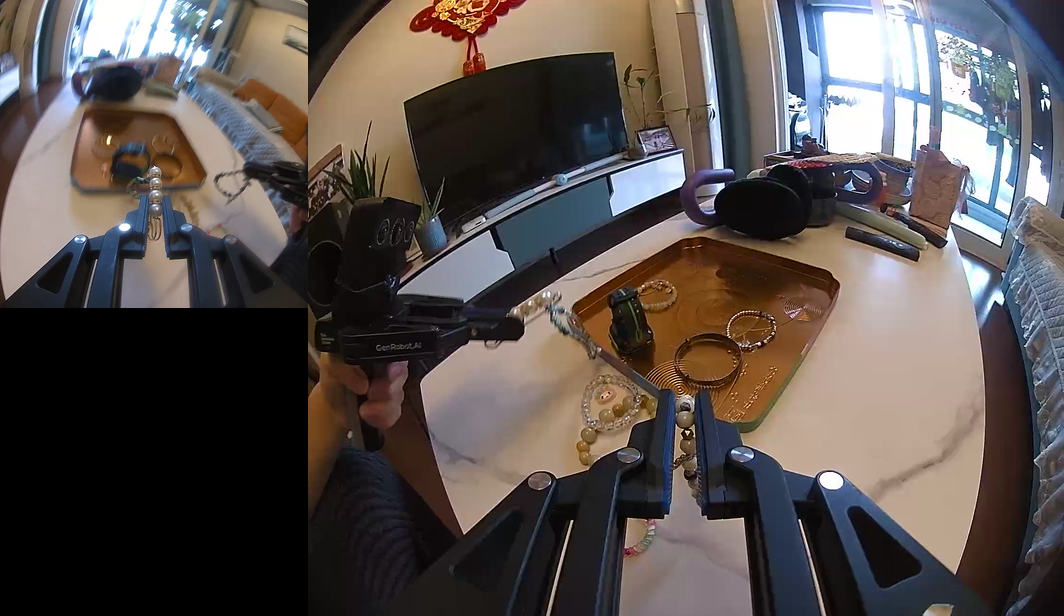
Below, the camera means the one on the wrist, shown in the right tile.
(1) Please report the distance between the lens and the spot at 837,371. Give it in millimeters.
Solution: 247
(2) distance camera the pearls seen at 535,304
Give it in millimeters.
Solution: 199
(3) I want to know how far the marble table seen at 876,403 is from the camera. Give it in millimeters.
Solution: 213
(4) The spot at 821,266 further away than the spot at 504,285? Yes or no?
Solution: no
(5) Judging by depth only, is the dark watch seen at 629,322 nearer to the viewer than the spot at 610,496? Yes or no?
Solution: no
